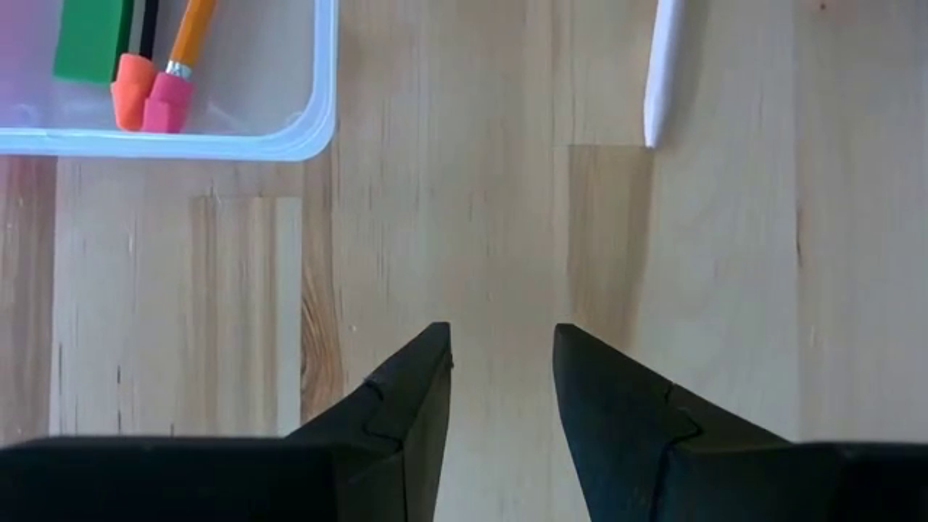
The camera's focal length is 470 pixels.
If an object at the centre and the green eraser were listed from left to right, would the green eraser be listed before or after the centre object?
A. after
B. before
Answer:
B
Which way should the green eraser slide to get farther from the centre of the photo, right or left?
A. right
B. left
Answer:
B
